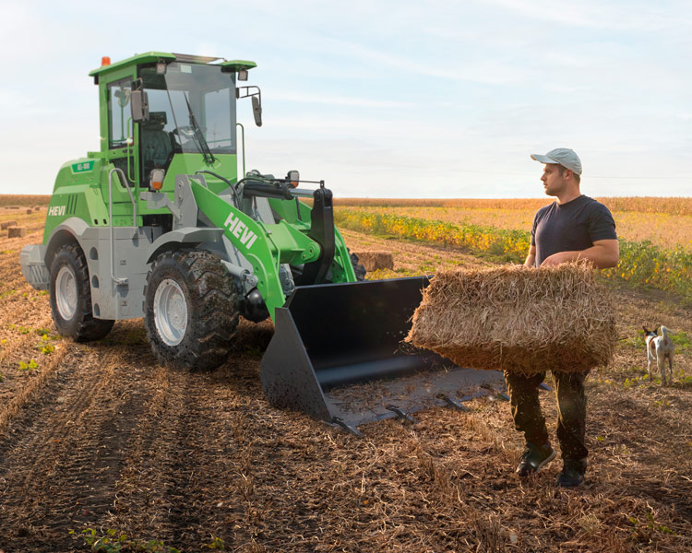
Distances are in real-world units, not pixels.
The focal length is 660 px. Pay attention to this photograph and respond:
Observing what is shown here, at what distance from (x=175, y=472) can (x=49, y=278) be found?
19.7 feet

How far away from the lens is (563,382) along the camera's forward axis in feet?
13.2

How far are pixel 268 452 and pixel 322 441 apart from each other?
421 millimetres

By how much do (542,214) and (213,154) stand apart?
4.69 meters

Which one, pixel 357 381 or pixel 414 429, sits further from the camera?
pixel 357 381

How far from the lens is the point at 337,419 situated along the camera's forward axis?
513cm

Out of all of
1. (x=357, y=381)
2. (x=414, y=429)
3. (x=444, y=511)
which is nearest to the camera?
(x=444, y=511)

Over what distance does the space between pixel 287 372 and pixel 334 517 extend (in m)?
1.87

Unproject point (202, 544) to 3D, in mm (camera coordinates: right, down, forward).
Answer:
(-756, 1412, 3465)

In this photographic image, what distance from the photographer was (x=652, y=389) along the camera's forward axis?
6.27 m

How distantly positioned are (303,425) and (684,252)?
1155 centimetres

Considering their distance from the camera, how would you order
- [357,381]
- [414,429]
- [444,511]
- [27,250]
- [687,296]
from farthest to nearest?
1. [687,296]
2. [27,250]
3. [357,381]
4. [414,429]
5. [444,511]

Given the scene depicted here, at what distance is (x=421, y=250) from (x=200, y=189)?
1347 centimetres

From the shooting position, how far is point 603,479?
13.7 ft

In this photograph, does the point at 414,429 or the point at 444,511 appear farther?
the point at 414,429

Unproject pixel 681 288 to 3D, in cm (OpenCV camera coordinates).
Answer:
(620, 21, 1216)

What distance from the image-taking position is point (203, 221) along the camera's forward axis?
7.28 meters

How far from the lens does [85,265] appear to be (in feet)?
28.0

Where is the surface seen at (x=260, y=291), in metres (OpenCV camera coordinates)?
(-0.80, 0.14, 6.19)

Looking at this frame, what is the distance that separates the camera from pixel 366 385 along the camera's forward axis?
6070 mm

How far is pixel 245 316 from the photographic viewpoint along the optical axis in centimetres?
680

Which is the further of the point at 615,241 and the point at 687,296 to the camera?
the point at 687,296

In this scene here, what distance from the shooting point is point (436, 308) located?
4211 mm
